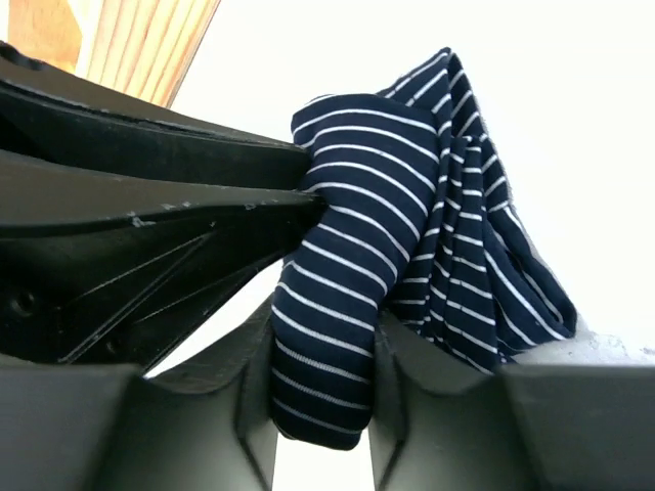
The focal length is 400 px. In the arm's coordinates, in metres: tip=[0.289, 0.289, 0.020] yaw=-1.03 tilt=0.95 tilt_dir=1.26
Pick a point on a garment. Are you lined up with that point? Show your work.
Garment: at (420, 235)
Where the gripper would land if it went straight down: (347, 284)
Gap right in the image ≈ 0.038 m
Gap up in the image ≈ 0.026 m
Image right, in the arm's axes = (cos(yaw), sin(yaw)) = (cos(-1.03), sin(-1.03)) = (0.515, -0.857)
Image up, in the arm's axes = (-sin(yaw), cos(yaw)) = (0.857, 0.515)
Move = gap right × image right + gap up × image up = 0.038 × (0.515, -0.857) + 0.026 × (0.857, 0.515) = (0.042, -0.019) m
Target = tip + move = (0.289, 0.289) + (0.042, -0.019) = (0.331, 0.270) m
Length of the move = √(0.042² + (-0.019)²) = 0.046 m
Lined up (within 0.02 m)? 0.046 ≥ 0.02, so no
